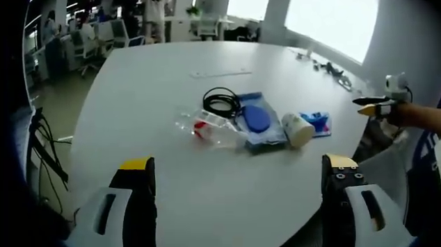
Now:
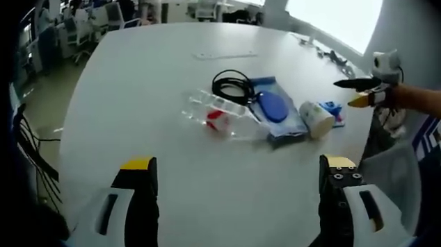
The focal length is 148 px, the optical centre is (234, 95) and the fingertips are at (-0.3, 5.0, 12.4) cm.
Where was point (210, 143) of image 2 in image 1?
[197, 151]
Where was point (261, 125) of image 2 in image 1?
[240, 135]
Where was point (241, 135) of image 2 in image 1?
[222, 143]
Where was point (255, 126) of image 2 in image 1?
[234, 135]
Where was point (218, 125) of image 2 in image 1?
[203, 135]
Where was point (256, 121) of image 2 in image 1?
[235, 130]
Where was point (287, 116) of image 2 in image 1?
[269, 126]
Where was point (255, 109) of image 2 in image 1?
[238, 121]
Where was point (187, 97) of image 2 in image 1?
[179, 111]
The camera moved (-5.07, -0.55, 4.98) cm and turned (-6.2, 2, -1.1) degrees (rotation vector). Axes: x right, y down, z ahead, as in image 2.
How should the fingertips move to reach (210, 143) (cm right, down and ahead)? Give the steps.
In image 1: (197, 151)
Lens distortion: too large to triangulate
Estimated depth ≈ 25.7 cm
Right of the camera ≈ -4.5 cm
Down from the camera ≈ 8.7 cm
Offset = (right, down, depth) - fingertips = (-4.5, 8.7, 25.7) - (-0.3, 5.0, 12.4) = (-4.2, 3.7, 13.3) cm
Between the fingers? no
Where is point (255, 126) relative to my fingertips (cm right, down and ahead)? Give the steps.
In image 1: (234, 135)
Lens distortion: small
Without the rotation = (234, 135) rotated by (6.2, -2, 1.1) degrees = (228, 118)
Parallax in x = 228 - 255 = -27 px
Pixels from centre = 228 - 234 = -6 px
Depth = (focal length × move right - pixels from centre × move ahead) / parallax = (148 × (-5.07) - (-6) × 4.98) / (-27) = (-750.36 - (-29.88)) / (-27) = -720.48 / (-27) = 26.7 cm
Right of the camera ≈ 3.9 cm
Down from the camera ≈ 5.7 cm
Offset = (right, down, depth) - fingertips = (3.9, 5.7, 26.7) - (-0.3, 5.0, 12.4) = (4.2, 0.7, 14.3) cm
Between the fingers? no
